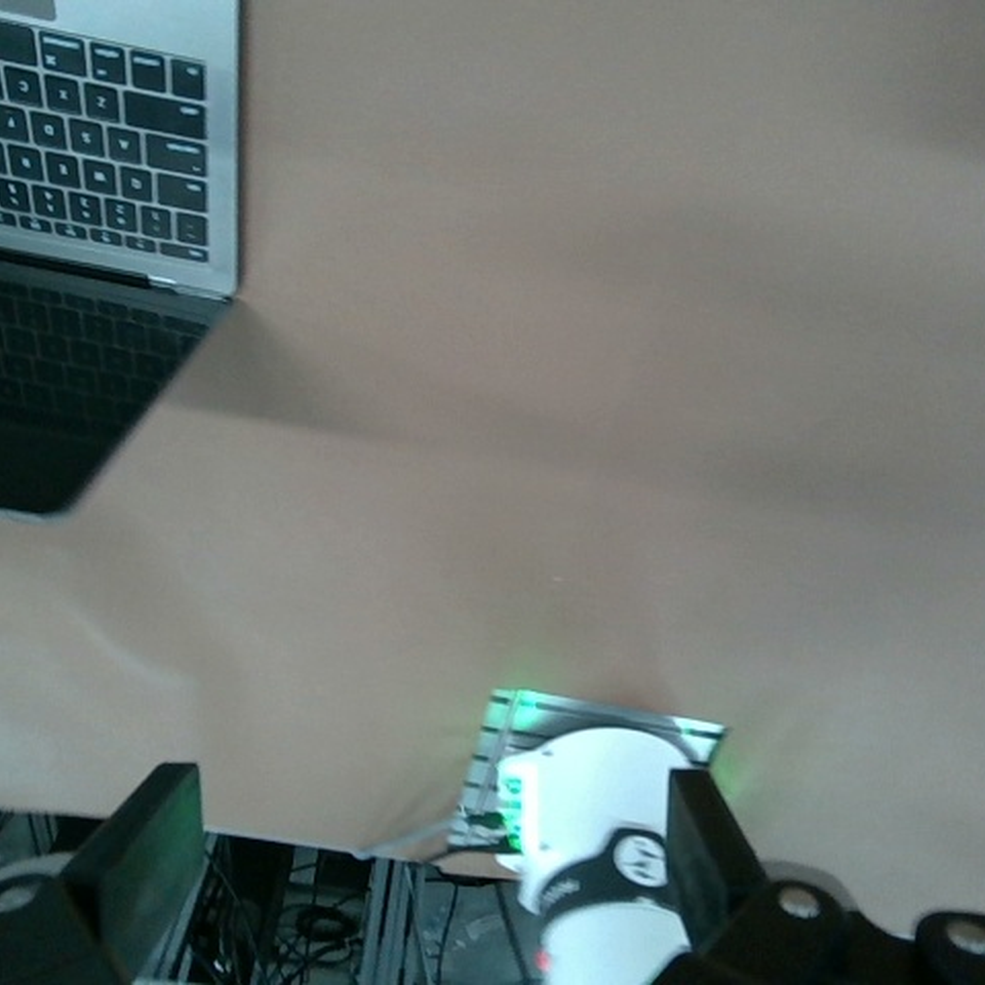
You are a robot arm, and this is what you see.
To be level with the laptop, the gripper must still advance 27.2 cm.
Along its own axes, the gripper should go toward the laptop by 22.5 cm left and 20.8 cm up.
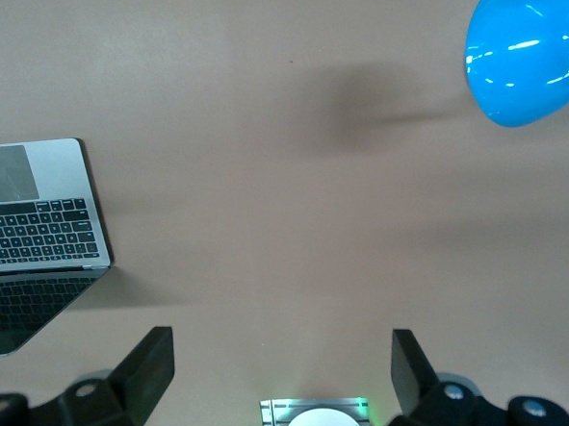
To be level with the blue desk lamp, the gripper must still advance 11.4 cm.
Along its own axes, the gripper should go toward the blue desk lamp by 17.5 cm right and 16.4 cm up.
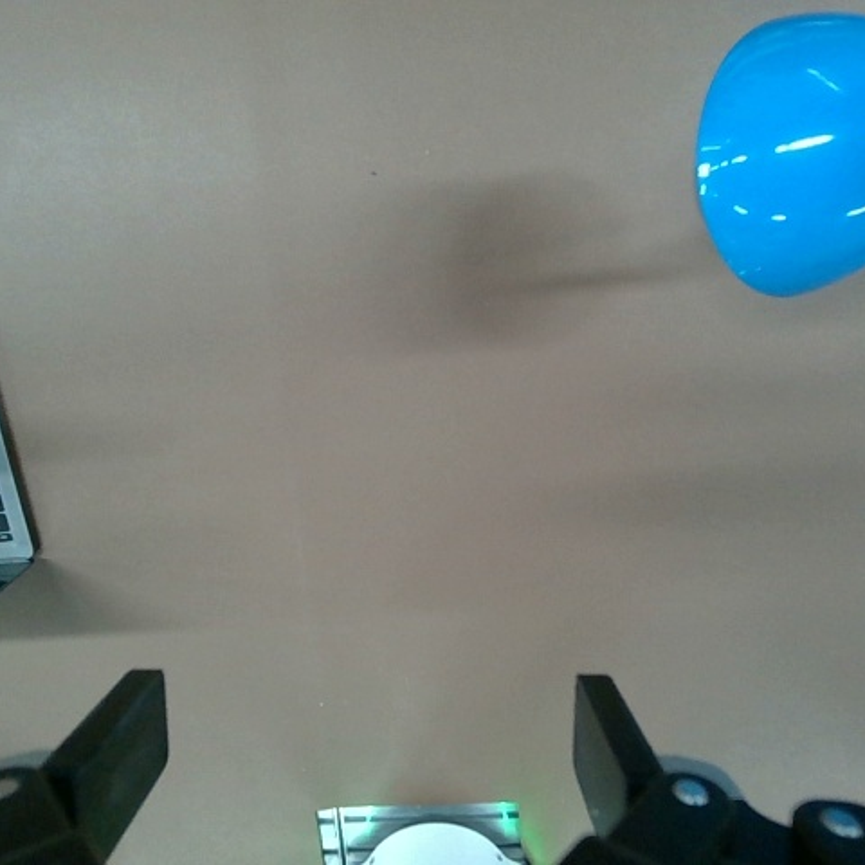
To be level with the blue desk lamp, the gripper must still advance 11.6 cm.
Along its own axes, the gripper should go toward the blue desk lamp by 17.1 cm right and 16.4 cm up.
